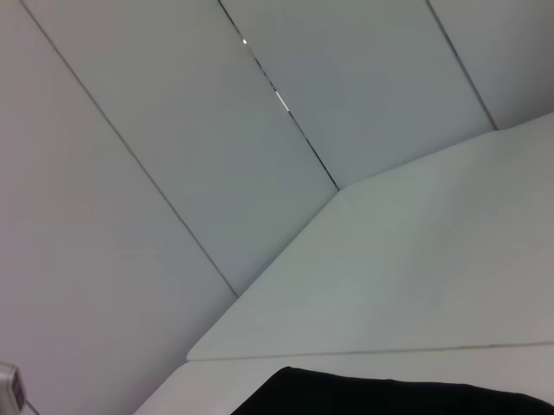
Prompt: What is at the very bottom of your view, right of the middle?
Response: A plain black shape, possibly fabric

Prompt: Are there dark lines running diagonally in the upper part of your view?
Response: Yes, several thin dark lines run diagonally there.

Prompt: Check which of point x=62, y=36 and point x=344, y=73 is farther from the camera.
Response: Point x=344, y=73

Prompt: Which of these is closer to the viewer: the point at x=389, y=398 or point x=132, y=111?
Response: The point at x=389, y=398

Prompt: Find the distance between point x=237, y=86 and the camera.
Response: Approx. 111.5 cm

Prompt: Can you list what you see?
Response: I can see pale panels with thin seams between them, a white surface, a black shape and a small part of a grey object.

